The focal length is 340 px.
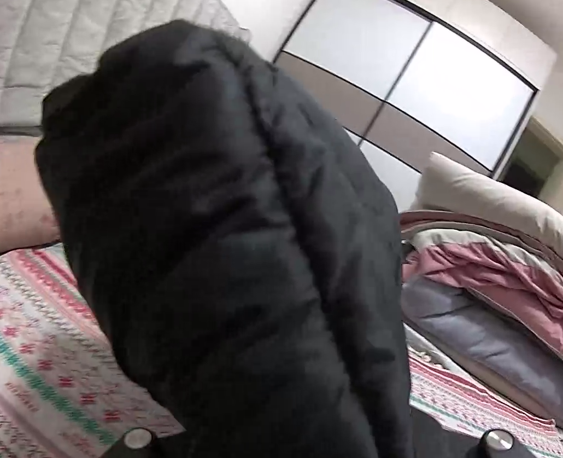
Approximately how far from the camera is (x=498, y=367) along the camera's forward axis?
0.638 meters

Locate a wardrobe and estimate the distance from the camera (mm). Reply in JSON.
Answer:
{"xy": [414, 61], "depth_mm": 1709}

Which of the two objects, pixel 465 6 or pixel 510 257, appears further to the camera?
pixel 465 6

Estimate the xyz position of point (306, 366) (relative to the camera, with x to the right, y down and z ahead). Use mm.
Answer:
(4, 26, 60)

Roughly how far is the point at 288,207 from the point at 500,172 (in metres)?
2.204

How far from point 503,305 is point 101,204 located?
0.832m

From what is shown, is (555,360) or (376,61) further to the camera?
(376,61)

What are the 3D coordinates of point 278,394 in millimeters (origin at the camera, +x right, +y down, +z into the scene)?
(-1, 32, 59)

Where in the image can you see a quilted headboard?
(58,6)

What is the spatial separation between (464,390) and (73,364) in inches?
27.80

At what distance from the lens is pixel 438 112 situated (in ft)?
5.738

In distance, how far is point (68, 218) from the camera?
0.070 metres

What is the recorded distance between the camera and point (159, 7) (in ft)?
2.468

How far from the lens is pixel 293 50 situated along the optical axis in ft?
5.839

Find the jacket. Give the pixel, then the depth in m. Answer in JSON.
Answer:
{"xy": [233, 258], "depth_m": 0.063}

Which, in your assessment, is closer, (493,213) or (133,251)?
(133,251)

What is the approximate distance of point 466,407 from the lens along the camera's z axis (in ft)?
1.721

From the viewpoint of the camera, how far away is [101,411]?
0.223 m

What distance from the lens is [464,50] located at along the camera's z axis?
1.645 meters

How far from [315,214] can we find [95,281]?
0.175 feet
